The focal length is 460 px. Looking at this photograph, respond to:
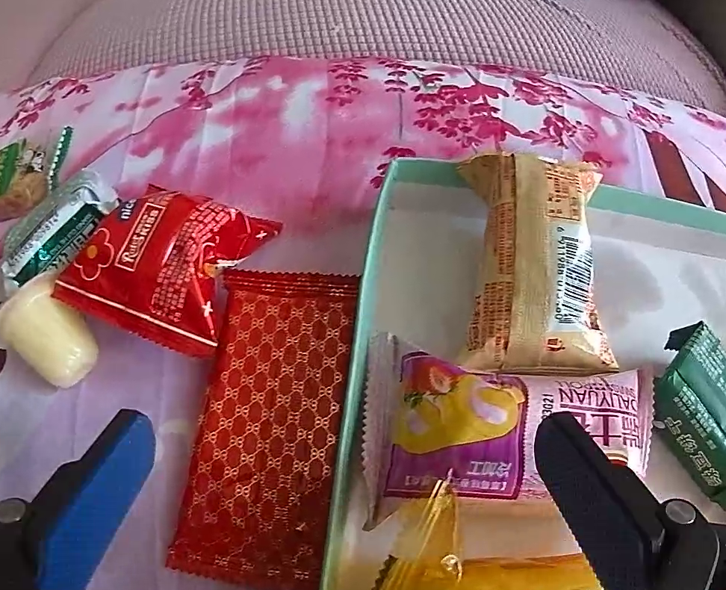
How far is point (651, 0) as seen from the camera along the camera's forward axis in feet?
1.209

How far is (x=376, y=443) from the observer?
0.454 ft

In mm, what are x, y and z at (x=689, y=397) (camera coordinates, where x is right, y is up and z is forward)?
(125, -40, 140)

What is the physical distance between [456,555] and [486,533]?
34mm

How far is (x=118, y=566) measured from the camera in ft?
0.426

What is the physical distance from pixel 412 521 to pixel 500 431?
3.6 centimetres

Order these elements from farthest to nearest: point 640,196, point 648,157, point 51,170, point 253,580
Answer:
point 648,157, point 51,170, point 640,196, point 253,580

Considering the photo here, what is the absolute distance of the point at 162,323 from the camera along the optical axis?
15.2cm

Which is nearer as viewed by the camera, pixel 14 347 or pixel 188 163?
pixel 14 347

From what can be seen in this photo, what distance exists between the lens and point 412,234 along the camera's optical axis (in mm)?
206

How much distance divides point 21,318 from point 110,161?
0.404 feet

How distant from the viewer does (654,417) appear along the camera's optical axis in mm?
155

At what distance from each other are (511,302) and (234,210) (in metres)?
0.112

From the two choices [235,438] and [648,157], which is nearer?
[235,438]

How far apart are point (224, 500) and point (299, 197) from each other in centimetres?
14.1

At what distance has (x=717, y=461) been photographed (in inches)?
5.16

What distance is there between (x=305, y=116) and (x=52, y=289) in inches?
6.46

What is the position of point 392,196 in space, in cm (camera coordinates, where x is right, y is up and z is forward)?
(1.3, 4.4, 20.3)

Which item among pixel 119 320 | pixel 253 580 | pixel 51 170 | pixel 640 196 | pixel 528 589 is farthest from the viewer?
pixel 51 170

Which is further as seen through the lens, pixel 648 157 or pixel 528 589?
pixel 648 157

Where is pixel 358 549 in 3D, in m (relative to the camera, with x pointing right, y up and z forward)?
(0.000, -0.074, 0.120)

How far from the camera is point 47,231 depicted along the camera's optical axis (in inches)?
6.28

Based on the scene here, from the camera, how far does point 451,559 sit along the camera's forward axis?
0.344 feet
